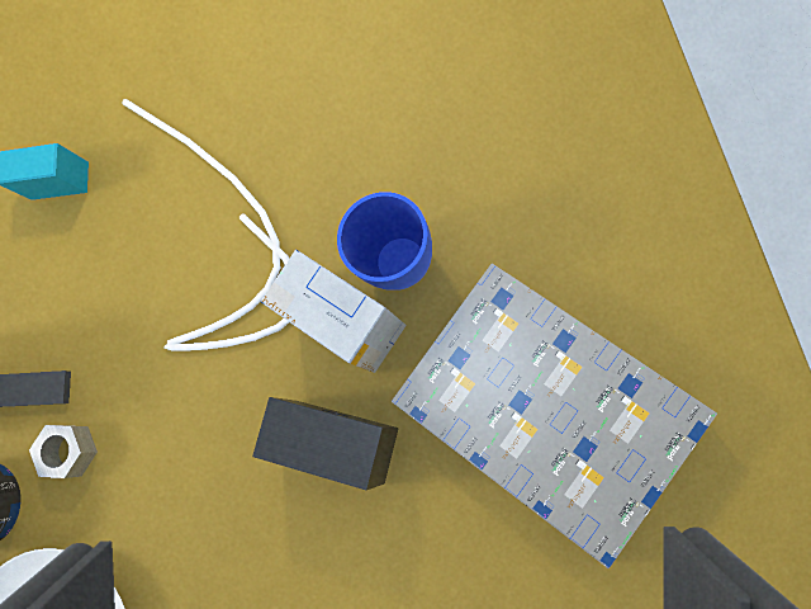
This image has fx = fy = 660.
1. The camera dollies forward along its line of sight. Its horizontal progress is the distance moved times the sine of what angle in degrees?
15
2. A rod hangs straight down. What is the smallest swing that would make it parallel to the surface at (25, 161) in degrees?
90
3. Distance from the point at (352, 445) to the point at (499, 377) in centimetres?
11
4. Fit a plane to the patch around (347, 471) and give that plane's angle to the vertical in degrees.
90
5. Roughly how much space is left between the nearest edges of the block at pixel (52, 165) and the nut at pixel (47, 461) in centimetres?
19
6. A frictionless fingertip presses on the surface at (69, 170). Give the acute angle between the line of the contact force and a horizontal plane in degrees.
0
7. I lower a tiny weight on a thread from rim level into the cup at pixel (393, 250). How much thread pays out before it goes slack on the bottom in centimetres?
7
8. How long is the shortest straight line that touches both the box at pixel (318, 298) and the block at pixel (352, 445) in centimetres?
3
